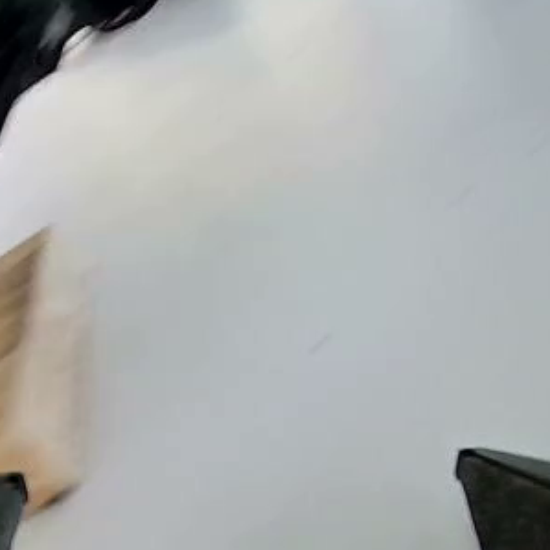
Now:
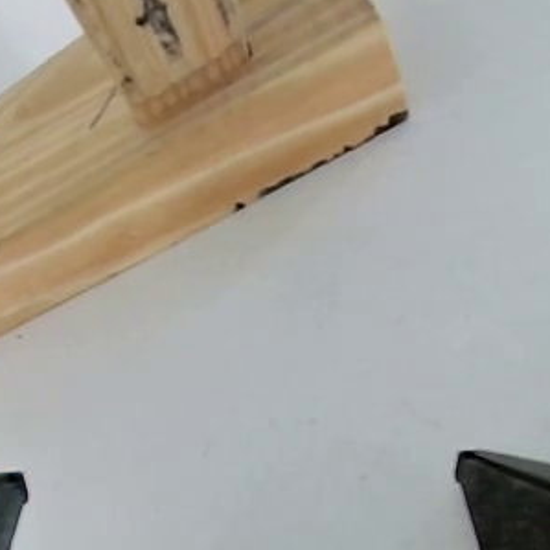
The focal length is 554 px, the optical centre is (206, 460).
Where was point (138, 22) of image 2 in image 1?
moved
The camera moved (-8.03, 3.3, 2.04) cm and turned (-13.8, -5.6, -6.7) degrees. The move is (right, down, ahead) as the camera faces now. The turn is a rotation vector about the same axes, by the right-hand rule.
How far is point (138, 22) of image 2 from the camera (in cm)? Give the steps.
In image 1: it moved, so can't triangulate
Estimated depth ≈ 16.3 cm
